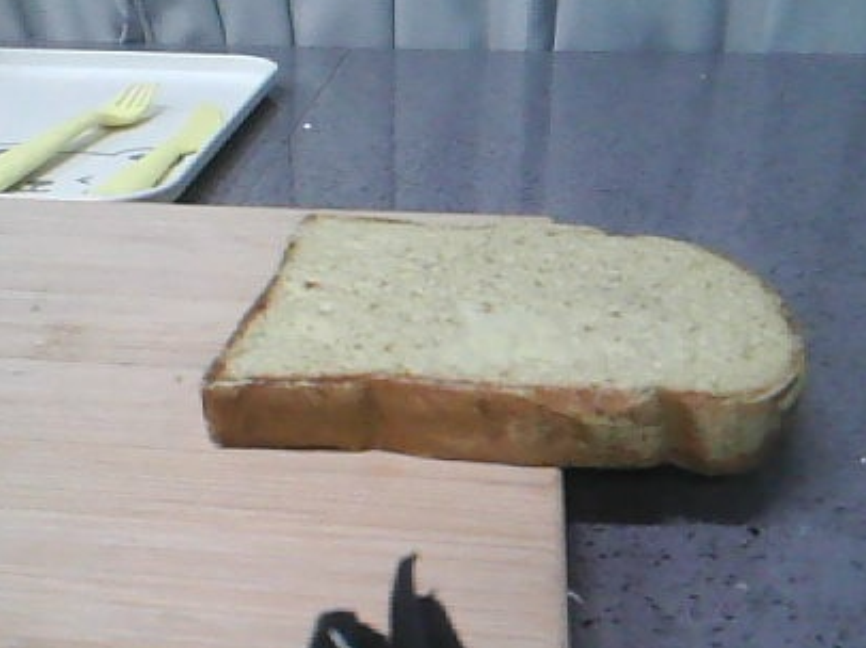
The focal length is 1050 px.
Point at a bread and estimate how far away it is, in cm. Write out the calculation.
Location: (508, 337)
Opposite edges: (241, 323), (803, 359)
Apparent span = √((803 − 241)² + (359 − 323)²) = 563 px
Physical span ≈ 14.0 cm
Distance from the camera = focal length × physical span ÷ apparent span = 1050 × 14.0 ÷ 563 = 26.1 cm
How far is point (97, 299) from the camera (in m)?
0.329
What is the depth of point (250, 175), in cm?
48.8
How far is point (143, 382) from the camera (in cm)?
28.2
